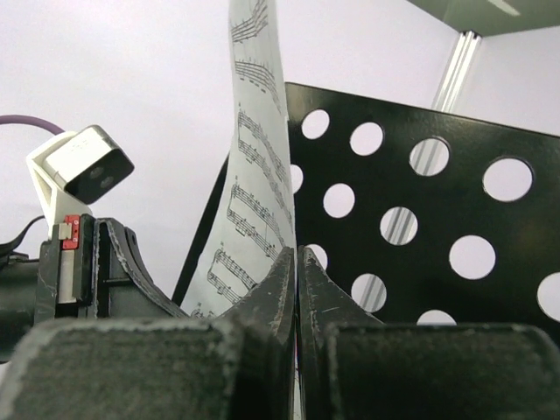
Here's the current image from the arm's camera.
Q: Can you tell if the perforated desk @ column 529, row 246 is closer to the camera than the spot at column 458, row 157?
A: Yes.
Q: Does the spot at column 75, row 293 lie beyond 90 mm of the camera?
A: Yes.
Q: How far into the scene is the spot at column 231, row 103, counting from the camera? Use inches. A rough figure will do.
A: 23
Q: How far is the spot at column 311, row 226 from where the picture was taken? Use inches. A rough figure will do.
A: 11
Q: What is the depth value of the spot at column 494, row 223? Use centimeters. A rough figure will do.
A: 20
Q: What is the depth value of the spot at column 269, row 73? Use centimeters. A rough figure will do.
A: 16
